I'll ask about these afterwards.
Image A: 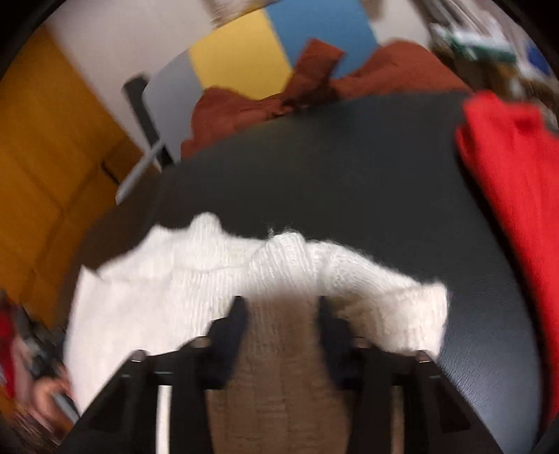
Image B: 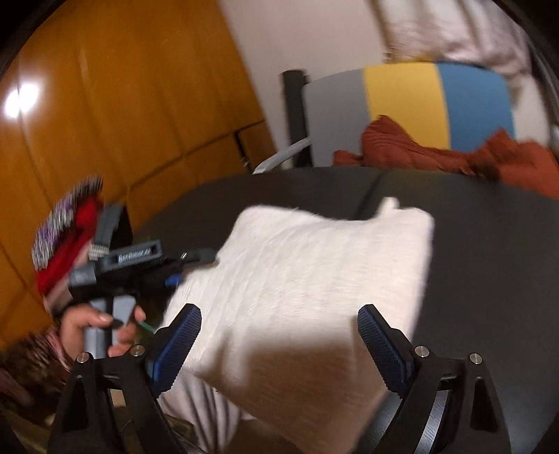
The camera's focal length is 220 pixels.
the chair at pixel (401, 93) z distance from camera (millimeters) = 727
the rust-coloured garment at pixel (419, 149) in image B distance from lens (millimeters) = 568
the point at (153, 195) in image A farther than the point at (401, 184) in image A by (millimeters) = 237
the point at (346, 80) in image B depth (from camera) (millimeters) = 873
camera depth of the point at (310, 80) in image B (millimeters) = 1130
